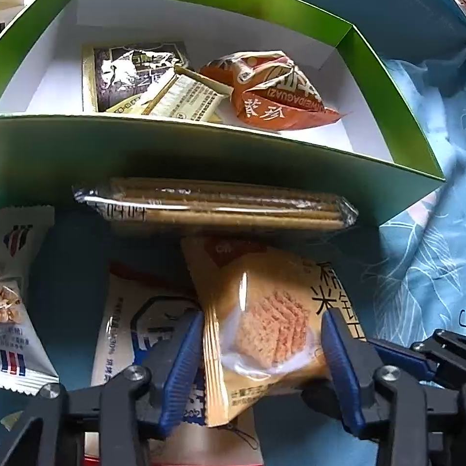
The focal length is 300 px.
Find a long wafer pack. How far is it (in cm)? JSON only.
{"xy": [218, 208], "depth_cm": 11.0}
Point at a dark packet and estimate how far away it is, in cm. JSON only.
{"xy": [131, 74], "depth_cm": 17.3}
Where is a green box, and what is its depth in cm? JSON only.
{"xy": [170, 157], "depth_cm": 11.2}
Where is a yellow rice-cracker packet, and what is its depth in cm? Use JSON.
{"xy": [267, 327], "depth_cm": 11.1}
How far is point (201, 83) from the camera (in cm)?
17.2
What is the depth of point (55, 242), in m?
0.12
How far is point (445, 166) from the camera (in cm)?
30.9
